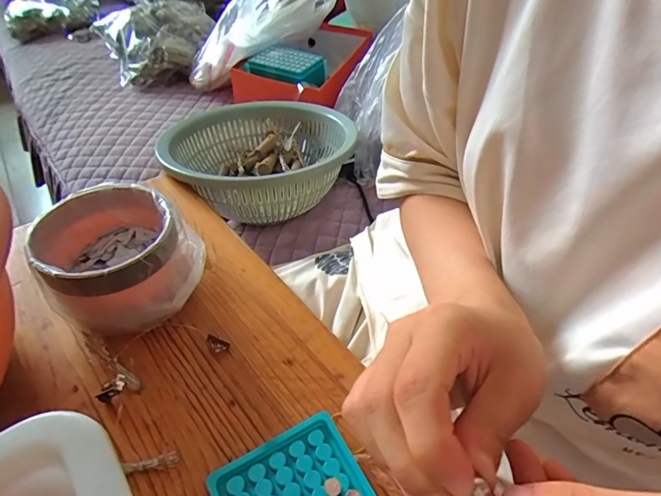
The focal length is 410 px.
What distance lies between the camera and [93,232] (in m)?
0.401

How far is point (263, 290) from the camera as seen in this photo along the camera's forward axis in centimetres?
41.0

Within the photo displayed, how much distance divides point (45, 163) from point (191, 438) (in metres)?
0.709

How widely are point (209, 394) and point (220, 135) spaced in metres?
0.477

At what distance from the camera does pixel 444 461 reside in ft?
0.425

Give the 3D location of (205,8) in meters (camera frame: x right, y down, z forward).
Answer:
(-0.298, -0.574, 0.976)

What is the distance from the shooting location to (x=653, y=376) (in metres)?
0.171

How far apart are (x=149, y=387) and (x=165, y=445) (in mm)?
51

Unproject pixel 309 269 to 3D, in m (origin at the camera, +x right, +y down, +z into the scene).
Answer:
(-0.023, 0.023, 0.446)

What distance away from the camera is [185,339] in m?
0.368

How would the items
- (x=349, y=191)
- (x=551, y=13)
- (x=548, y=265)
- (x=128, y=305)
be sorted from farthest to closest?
(x=349, y=191) > (x=128, y=305) > (x=548, y=265) > (x=551, y=13)

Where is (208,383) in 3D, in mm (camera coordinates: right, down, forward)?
(-101, 112, 339)

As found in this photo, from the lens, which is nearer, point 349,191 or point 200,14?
point 349,191

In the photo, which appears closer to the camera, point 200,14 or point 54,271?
point 54,271

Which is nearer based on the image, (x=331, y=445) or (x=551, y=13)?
(x=551, y=13)

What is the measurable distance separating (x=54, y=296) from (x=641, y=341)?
1.260ft

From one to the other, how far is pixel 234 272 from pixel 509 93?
1.001ft

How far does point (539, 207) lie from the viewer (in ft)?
0.715

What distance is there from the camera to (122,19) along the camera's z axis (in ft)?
2.779

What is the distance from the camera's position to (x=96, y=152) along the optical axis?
726 mm

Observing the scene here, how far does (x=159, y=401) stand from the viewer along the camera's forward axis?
326 millimetres

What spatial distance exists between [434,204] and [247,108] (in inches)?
19.06

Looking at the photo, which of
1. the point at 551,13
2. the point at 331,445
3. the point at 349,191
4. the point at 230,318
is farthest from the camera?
the point at 349,191
